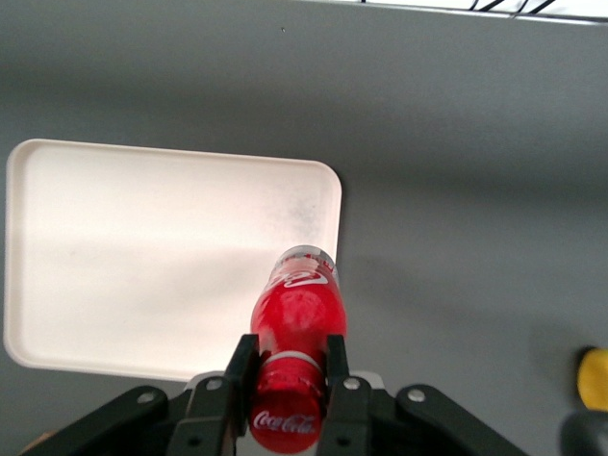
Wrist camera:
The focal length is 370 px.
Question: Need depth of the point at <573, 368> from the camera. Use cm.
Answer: 43.4 cm

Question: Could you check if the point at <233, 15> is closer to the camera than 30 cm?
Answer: nope

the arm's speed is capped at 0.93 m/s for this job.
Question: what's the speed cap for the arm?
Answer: 0.93 m/s

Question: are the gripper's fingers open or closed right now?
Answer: they're closed around the bottle they're holding.

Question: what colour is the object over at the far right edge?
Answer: it's yellow, with a dark part next to it.

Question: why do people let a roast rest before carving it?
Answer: resting helps the meat hold on to its juices when it's cut.

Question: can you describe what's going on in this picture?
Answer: a black gripper is holding a red coca-cola bottle over a plain grey surface. there's an empty, pale tray with rounded corners on the left, and a yellow and dark object is partly in view on the right.

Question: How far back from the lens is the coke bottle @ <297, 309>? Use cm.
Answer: 17.2 cm

